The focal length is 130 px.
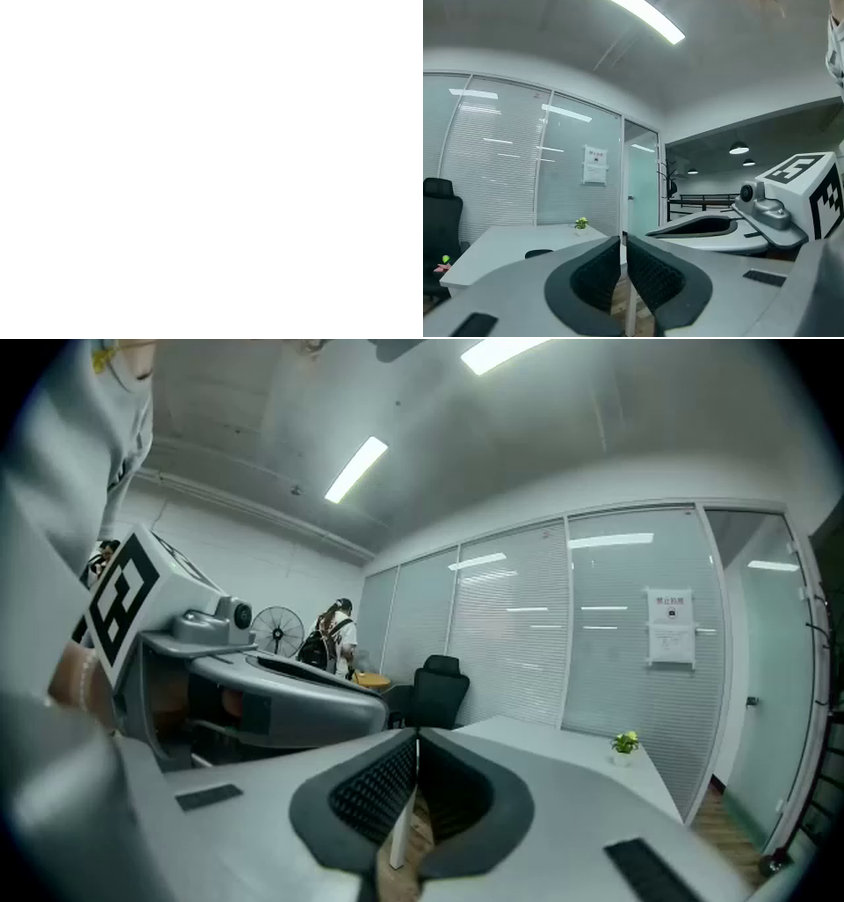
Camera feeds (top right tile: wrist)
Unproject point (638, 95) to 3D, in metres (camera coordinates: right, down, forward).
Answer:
(0.116, -1.372, 2.329)

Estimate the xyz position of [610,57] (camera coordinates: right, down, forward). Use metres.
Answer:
(-0.354, -1.932, 1.903)

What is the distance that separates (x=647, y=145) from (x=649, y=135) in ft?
0.768

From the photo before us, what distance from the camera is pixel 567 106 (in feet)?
4.777

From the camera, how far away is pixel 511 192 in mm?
960

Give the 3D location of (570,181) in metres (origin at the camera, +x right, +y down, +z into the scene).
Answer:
(-0.703, 0.138, 1.390)

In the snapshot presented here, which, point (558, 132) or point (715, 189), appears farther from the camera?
point (715, 189)

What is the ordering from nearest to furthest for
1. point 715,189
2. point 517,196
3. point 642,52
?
point 517,196 < point 642,52 < point 715,189

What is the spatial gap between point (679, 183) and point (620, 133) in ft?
7.960

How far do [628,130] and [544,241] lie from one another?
1.869 metres

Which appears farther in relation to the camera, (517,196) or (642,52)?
(642,52)

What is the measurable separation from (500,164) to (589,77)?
1.662 m

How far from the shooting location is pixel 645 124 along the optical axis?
7.602 ft

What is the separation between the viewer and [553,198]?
1.237 metres

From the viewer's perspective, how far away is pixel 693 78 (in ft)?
7.557

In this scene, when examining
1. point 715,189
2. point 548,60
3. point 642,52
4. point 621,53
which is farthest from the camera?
point 715,189

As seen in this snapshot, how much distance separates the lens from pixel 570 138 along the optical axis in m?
1.448

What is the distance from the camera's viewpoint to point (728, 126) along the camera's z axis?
6.031ft

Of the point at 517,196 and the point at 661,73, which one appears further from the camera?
the point at 661,73

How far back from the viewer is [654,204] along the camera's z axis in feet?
7.567

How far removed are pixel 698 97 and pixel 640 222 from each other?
2469 mm

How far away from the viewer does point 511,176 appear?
97.9 centimetres

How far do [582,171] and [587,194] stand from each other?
27.9 centimetres
